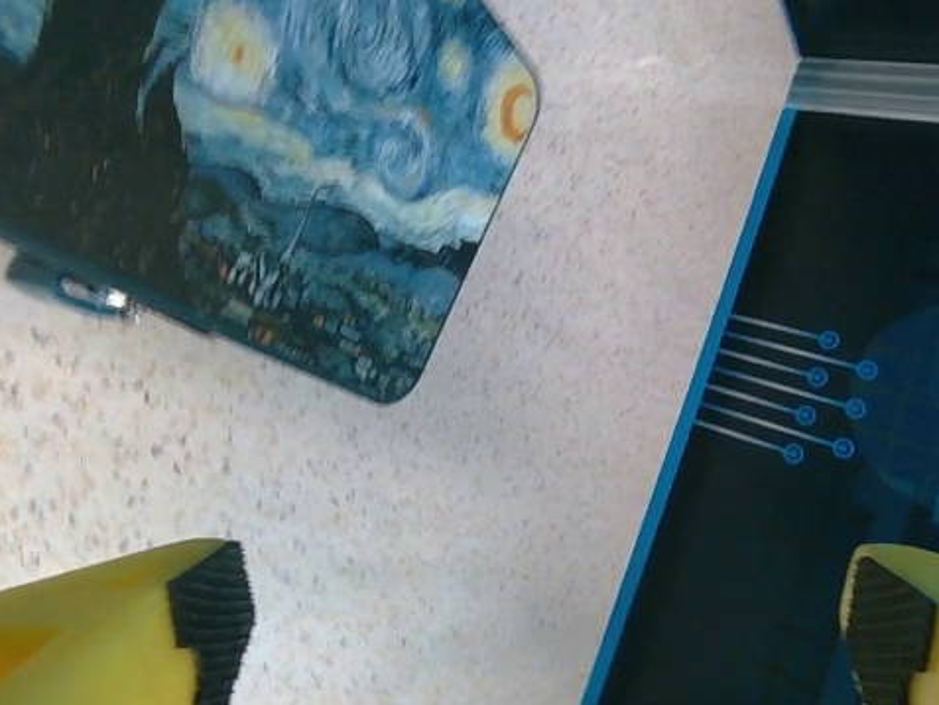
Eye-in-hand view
The rectangular Starry-Night-painted tin box at x=205, y=73: nearer than 0.31m to the end effector's fingertips?
A) No
B) Yes
B
